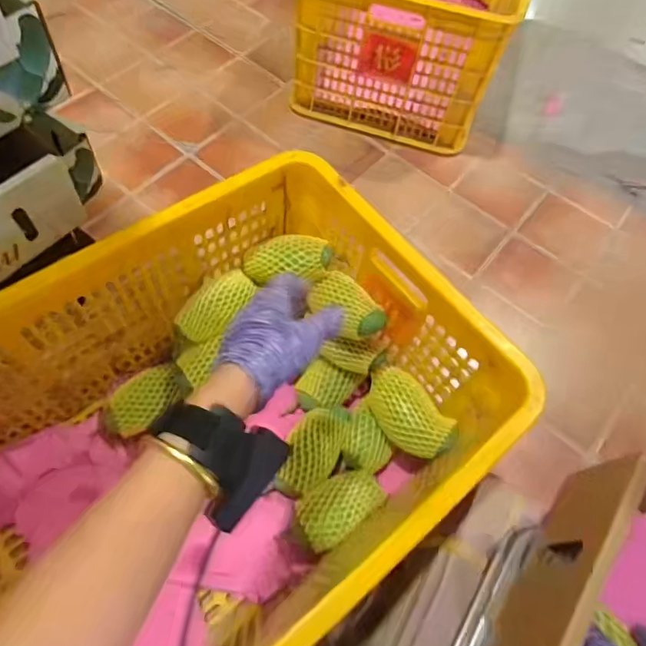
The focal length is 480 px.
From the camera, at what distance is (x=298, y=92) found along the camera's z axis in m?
1.022

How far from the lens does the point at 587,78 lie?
1217 mm

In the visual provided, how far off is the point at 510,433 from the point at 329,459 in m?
0.289

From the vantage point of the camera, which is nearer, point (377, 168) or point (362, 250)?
point (362, 250)

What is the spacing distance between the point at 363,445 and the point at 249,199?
0.371 metres

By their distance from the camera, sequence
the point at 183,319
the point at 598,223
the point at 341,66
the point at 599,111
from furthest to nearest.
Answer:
the point at 599,111 > the point at 598,223 > the point at 341,66 > the point at 183,319

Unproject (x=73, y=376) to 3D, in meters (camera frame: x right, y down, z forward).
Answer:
(-0.338, 0.070, 0.646)

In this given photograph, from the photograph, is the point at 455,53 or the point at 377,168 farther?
the point at 377,168

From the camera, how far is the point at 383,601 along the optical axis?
0.679m

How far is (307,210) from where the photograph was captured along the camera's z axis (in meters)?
0.651

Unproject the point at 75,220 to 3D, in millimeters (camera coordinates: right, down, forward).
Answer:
(-317, -131, 596)

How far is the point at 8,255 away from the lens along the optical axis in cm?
54.3

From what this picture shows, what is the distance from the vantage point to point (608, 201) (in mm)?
1066

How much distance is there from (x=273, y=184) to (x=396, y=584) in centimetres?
55.1

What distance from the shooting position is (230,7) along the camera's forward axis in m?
1.239

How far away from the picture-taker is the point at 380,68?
3.009 ft

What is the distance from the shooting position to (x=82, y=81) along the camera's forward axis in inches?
42.23

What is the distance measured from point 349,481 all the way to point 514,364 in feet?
0.928

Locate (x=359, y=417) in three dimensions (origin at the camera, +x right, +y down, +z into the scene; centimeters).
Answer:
(5.1, 13.2, 70.5)

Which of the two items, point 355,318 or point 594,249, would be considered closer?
point 355,318

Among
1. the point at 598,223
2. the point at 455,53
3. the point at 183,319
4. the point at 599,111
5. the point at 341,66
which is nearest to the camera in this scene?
the point at 183,319

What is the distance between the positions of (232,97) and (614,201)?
88.9 centimetres

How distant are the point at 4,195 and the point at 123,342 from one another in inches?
9.49
